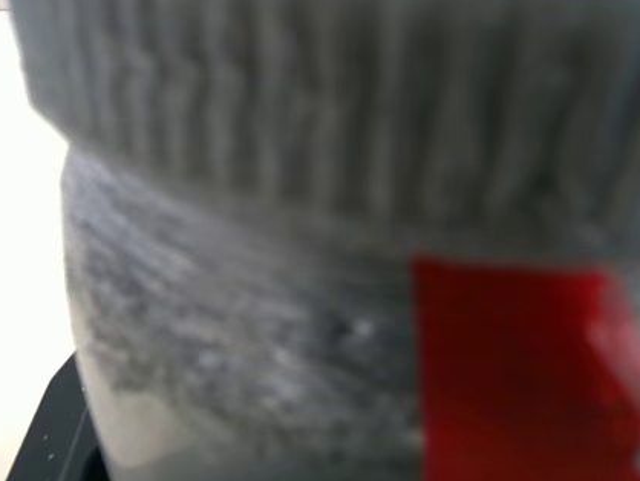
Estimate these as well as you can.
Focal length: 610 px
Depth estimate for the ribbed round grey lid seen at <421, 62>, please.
That's 5.4 cm.
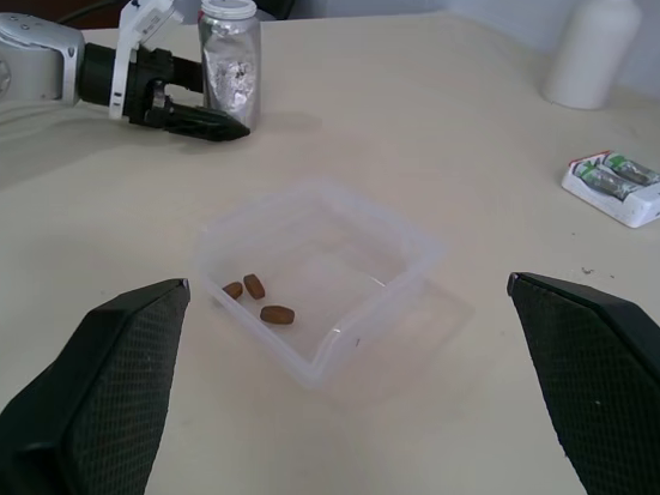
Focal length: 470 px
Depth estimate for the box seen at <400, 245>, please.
That's 32.6 cm.
